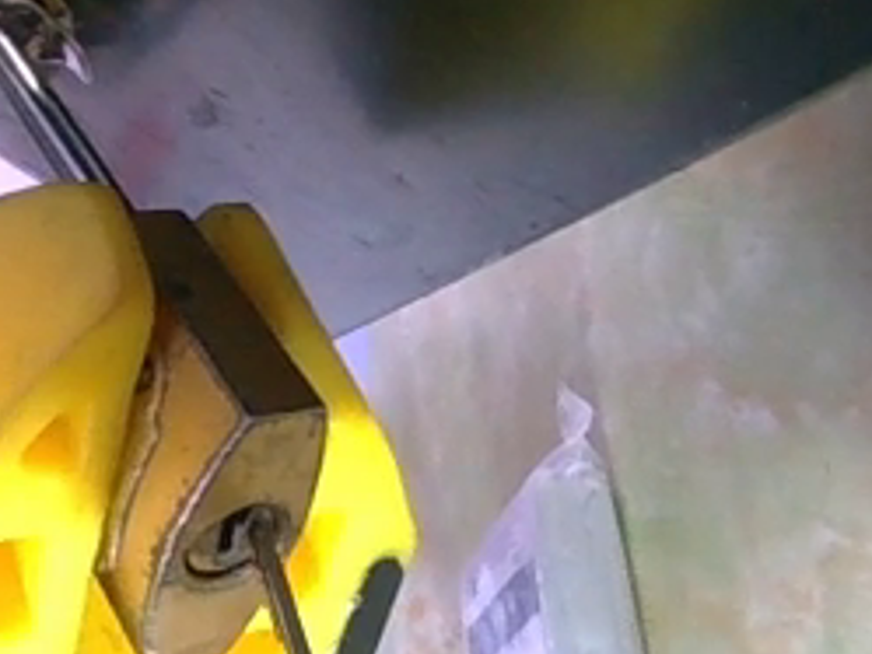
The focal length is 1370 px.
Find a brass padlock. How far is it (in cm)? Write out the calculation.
Pixel: (215, 438)
Edges: (126, 440), (321, 459)
Span in the image = √((321 − 126)² + (459 − 440)²) = 196 px
True span ≈ 1.5 cm
Distance from the camera = focal length × true span ÷ span in the image = 1370 × 1.5 ÷ 196 = 10.5 cm
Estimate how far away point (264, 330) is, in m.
0.106
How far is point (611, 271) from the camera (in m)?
0.349
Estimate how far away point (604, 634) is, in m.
0.313
